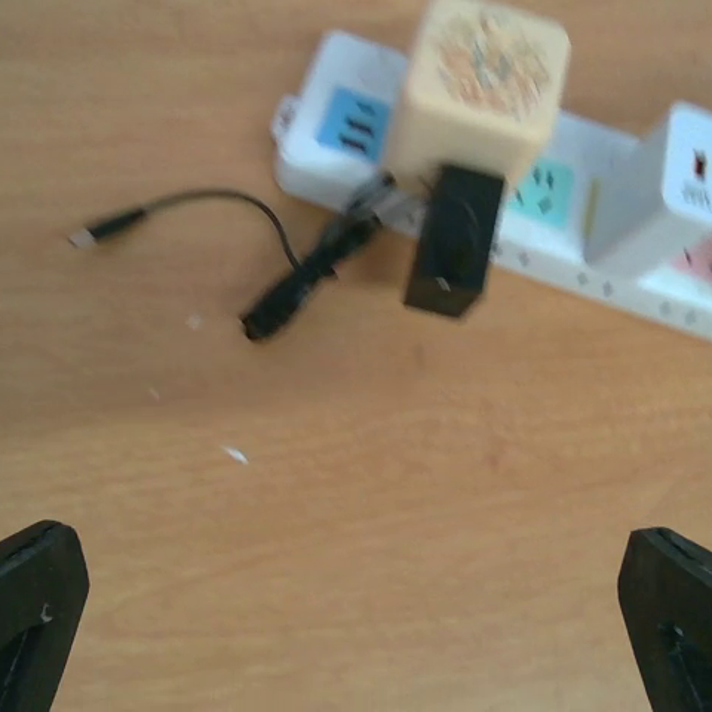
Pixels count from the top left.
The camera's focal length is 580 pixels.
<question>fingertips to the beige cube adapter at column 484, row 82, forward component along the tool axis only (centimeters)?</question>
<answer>It's 15.0 cm.</answer>
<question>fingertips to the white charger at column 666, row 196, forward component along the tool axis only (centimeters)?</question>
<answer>It's 14.3 cm.</answer>
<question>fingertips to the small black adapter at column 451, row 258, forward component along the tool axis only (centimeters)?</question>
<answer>It's 12.8 cm.</answer>
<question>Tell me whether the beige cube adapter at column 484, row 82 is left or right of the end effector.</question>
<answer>Right, I think.</answer>
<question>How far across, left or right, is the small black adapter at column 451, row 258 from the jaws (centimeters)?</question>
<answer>About 3.3 cm to the right, I think.</answer>
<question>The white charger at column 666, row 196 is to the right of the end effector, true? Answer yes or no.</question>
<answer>yes</answer>
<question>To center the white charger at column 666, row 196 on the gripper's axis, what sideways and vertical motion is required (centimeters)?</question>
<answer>The alignment correction needed for the white charger at column 666, row 196 in the gripper's own frame is 11.2 cm to the right and 3.1 cm up.</answer>
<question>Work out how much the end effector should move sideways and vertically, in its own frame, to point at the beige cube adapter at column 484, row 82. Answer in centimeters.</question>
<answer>The gripper should go 4.4 cm to the right and 6.9 cm up.</answer>
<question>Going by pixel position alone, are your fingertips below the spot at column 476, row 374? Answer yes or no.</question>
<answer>Yes.</answer>
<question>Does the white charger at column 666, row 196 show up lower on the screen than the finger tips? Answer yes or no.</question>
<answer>No.</answer>
